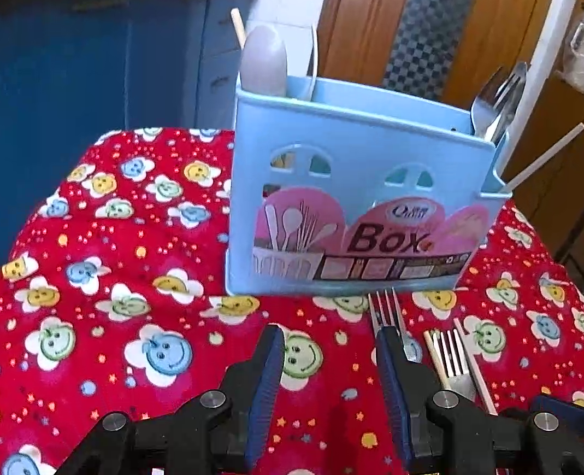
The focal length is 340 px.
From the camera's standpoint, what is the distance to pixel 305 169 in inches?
6.55

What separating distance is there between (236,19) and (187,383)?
8.18 inches

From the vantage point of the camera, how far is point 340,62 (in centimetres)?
119.6

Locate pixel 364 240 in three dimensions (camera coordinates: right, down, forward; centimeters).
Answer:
(4.3, 0.2, 19.8)

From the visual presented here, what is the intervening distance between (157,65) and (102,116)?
0.224m

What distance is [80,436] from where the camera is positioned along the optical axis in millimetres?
128

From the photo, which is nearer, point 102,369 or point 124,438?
point 124,438

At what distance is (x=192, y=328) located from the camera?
0.620ft

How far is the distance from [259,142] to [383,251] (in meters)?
0.103

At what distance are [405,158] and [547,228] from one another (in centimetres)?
99.4

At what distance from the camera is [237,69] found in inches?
50.02

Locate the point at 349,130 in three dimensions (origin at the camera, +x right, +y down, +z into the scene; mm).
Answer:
(27, -51, 154)

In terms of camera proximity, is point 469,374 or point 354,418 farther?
point 469,374

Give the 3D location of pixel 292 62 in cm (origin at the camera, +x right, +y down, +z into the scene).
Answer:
(-1.7, -72.1, 126.0)

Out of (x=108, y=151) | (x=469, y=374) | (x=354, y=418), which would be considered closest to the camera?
(x=354, y=418)

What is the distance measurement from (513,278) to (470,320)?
0.106 m

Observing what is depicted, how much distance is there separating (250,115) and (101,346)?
5.90 inches

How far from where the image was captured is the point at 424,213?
0.182 metres

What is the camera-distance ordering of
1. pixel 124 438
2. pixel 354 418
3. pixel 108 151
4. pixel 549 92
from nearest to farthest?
pixel 124 438, pixel 354 418, pixel 108 151, pixel 549 92

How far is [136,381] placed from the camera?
15.8 centimetres

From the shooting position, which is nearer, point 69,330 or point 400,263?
point 69,330

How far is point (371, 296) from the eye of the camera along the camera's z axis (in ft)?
0.737

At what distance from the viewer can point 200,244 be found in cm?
26.7
